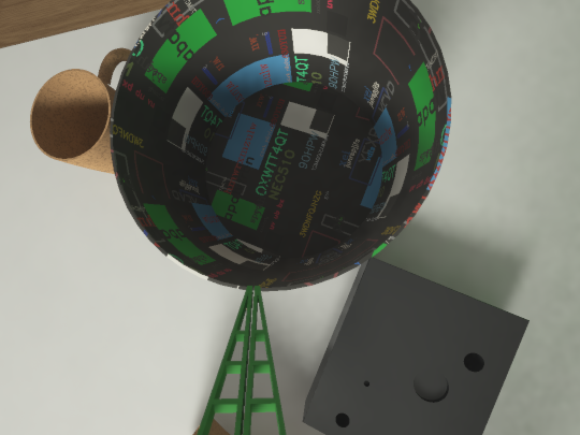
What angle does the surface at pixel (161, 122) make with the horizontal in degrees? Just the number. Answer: 85
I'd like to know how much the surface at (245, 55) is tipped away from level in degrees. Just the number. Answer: 84
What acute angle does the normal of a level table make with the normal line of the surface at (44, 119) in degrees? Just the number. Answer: 89
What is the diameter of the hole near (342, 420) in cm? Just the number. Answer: 1
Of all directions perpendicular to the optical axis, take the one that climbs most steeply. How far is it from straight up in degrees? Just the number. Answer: 81
